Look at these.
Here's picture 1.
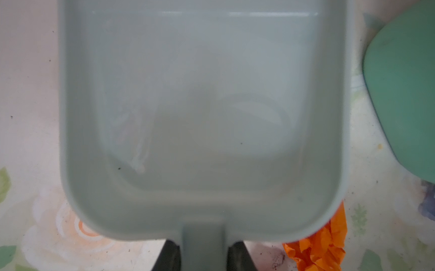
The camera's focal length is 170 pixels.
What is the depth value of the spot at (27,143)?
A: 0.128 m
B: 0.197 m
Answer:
A
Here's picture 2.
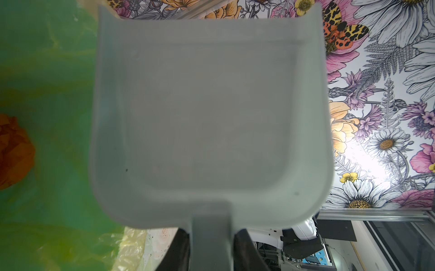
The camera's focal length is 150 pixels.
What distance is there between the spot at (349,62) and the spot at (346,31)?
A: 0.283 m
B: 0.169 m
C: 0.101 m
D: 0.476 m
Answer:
C
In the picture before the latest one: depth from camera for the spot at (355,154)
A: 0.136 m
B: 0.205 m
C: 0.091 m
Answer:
B
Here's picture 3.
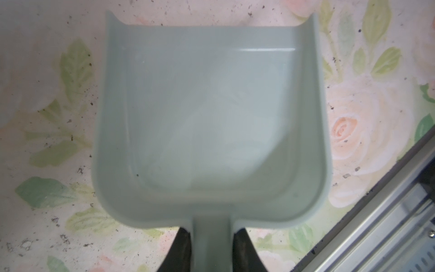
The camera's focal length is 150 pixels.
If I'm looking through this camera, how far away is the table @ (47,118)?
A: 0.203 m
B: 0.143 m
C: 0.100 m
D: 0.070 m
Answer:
B
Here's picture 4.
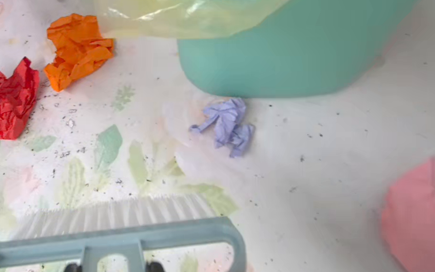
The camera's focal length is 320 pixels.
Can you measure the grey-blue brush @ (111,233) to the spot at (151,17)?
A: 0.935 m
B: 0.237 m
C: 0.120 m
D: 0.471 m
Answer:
C
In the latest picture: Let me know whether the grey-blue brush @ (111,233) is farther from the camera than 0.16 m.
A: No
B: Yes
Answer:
A
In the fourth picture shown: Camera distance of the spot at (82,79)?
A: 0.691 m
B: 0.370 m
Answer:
B
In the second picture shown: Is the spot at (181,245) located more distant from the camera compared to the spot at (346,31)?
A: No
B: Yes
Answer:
A
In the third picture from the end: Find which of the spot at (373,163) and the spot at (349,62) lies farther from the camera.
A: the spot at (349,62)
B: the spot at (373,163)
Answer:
B
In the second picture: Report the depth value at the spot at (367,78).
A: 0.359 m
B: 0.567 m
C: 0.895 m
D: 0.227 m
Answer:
B
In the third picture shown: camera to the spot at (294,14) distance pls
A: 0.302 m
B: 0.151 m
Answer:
B
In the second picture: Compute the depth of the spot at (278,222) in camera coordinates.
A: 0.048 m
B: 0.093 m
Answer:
B
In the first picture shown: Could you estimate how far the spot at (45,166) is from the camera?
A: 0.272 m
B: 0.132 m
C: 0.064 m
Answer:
B
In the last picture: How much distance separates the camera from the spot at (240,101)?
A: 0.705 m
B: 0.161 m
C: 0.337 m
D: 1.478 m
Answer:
C
